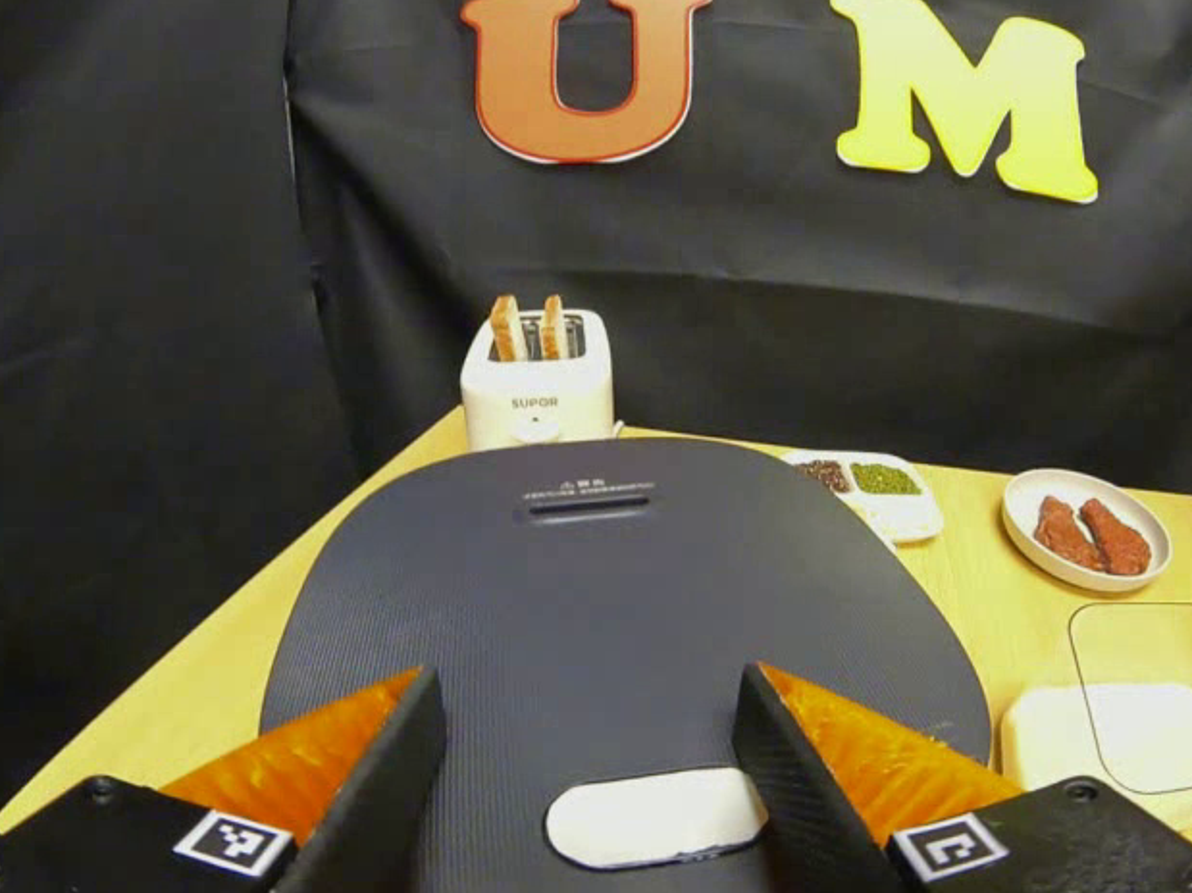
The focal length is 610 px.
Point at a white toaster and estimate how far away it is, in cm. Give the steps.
Location: (538, 387)
Endpoints: (460, 384), (610, 371)
Size in pixels = sqrt((610 - 460)^2 + (384 - 371)^2) = 151 px
Real size: about 11.9 cm
Depth = focal length * real size / size in pixels = 610 * 11.9 / 151 = 48.1 cm
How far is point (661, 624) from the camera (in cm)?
17.2
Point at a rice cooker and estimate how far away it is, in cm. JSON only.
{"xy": [621, 647], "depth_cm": 16.4}
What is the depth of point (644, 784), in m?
0.122
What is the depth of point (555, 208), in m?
0.668
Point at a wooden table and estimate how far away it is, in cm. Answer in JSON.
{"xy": [1083, 647], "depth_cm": 35.2}
